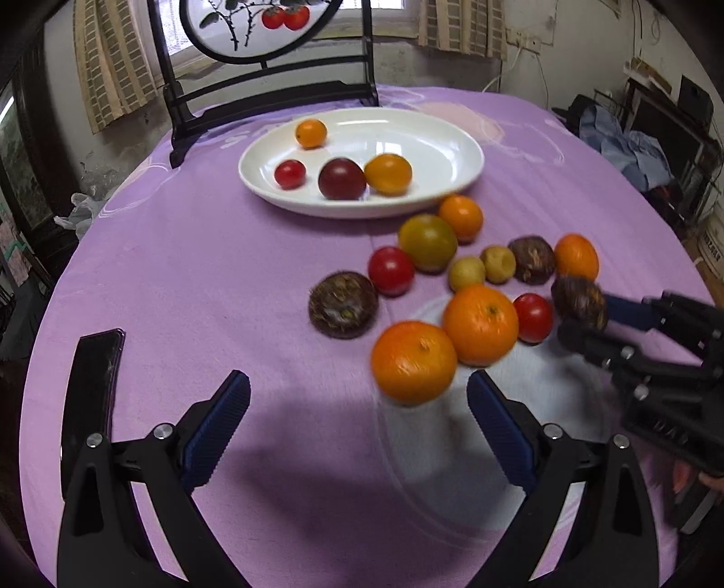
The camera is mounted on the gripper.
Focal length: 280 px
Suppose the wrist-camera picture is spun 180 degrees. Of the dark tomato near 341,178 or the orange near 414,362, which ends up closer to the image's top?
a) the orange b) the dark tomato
a
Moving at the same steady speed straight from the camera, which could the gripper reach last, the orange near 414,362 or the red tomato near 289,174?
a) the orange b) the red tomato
b
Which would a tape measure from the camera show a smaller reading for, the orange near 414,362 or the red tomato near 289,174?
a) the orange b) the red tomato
a
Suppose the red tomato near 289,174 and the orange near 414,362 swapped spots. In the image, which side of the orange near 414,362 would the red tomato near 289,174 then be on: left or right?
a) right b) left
a
